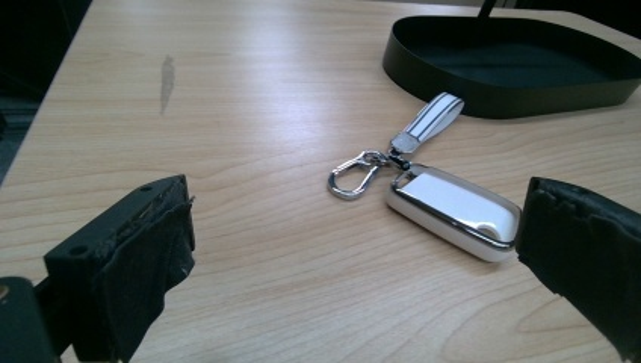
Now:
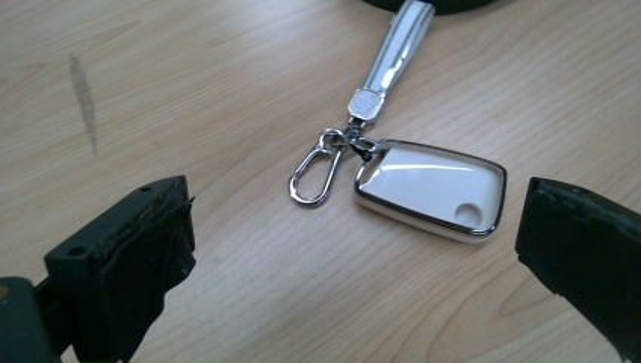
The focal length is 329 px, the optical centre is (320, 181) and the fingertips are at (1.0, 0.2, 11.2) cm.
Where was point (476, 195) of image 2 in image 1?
[496, 223]
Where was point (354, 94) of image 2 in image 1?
[396, 134]
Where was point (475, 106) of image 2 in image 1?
[491, 173]
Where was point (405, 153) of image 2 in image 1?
[437, 179]
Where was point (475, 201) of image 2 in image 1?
[494, 226]
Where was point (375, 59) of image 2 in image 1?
[416, 118]
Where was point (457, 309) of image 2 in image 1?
[474, 314]
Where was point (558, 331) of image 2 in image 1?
[576, 361]
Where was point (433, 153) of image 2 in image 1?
[460, 183]
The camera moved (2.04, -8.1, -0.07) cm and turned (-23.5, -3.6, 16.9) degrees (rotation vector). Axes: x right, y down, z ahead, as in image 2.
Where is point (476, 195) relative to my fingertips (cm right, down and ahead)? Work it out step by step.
In image 1: (496, 223)
Lens distortion: small
Without the rotation = (496, 223) rotated by (23.5, 3.6, -16.9) degrees = (521, 22)
Shift in y = 22 − 195 = -173 px
Pixels from centre = 22 − 181 = -159 px
Depth = (focal length × move down − pixels from centre × move ahead) ÷ shift = (329 × (-8.1) − (-159) × (-0.07)) ÷ (-173) = (-2664.9 − 11.13) ÷ (-173) = -2676.03 ÷ (-173) = 15.5 cm
Right of the camera = (x − centre x) × depth ÷ focal length = (476 − 320) × 15.5 ÷ 329 = 7.3 cm
Down from the camera = (y − centre y) × depth ÷ focal length = (195 − 181) × 15.5 ÷ 329 = 0.7 cm
From the fingertips = (right, down, depth) − fingertips = (7.3, 0.7, 15.5) − (1.0, 0.2, 11.2) = (6.3, 0.5, 4.3) cm
Is that point where the fingertips would close? no
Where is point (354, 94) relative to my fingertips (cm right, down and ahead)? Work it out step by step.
In image 1: (396, 134)
Lens distortion: small
Without the rotation = (396, 134) rotated by (23.5, 3.6, -16.9) degrees = (391, -52)
Shift in y = -52 − 94 = -146 px
Pixels from centre = -52 − 181 = -233 px
Depth = (focal length × move down − pixels from centre × move ahead) ÷ shift = (329 × (-8.1) − (-233) × (-0.07)) ÷ (-146) = (-2664.9 − 16.31) ÷ (-146) = -2681.21 ÷ (-146) = 18.4 cm
Right of the camera = (x − centre x) × depth ÷ focal length = (354 − 320) × 18.4 ÷ 329 = 1.9 cm
Down from the camera = (y − centre y) × depth ÷ focal length = (94 − 181) × 18.4 ÷ 329 = -4.9 cm
From the fingertips = (right, down, depth) − fingertips = (1.9, -4.9, 18.4) − (1.0, 0.2, 11.2) = (0.9, -5.1, 7.2) cm
Is that point where the fingertips would close? no
